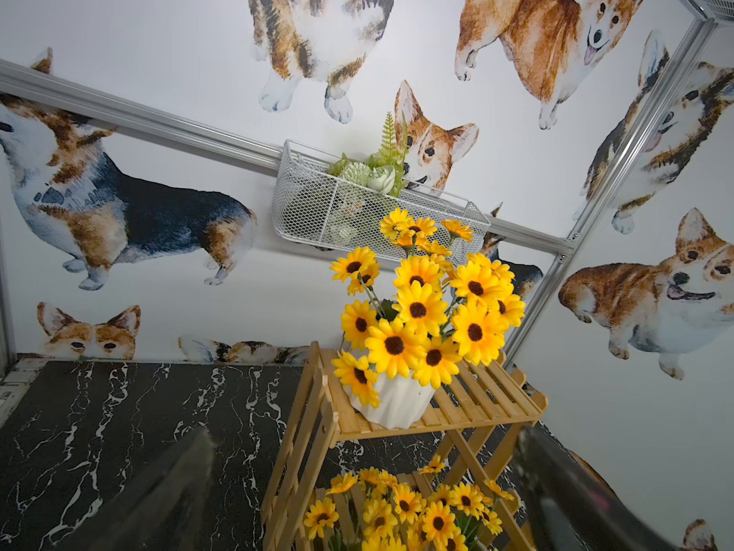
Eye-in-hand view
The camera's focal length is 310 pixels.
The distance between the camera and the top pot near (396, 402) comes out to 0.273 meters.
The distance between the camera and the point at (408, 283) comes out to 0.230 meters.
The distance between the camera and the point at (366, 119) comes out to 0.552 meters.
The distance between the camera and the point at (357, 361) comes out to 0.176 meters.
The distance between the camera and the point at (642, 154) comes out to 0.754 meters.
